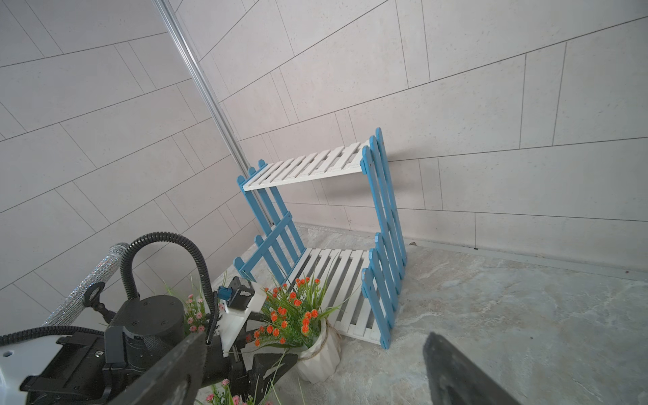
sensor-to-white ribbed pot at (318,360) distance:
38 centimetres
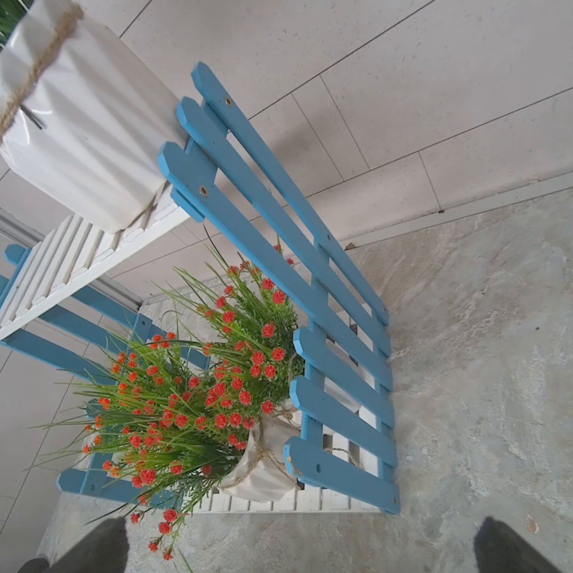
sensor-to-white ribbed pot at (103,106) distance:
18 centimetres
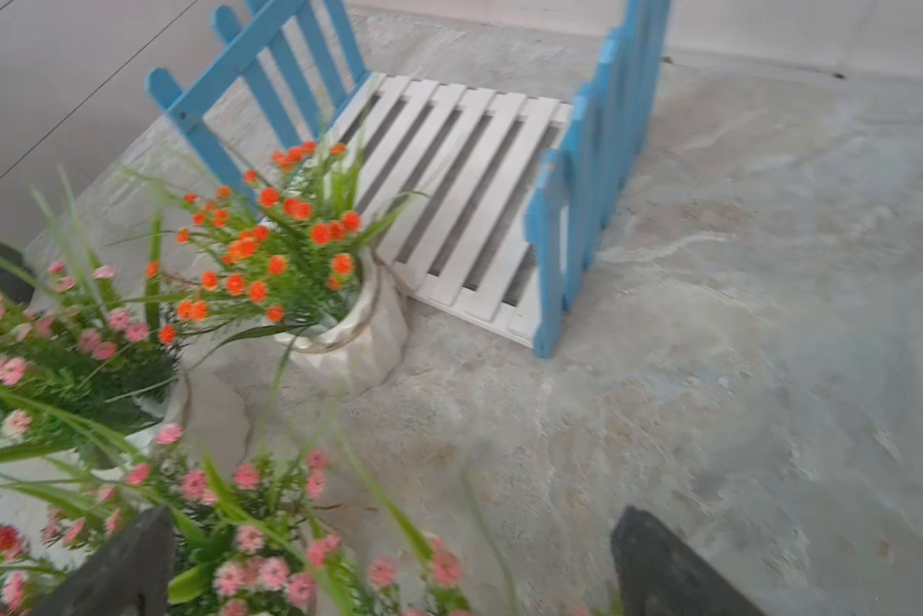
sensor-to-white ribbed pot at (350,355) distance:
31 centimetres
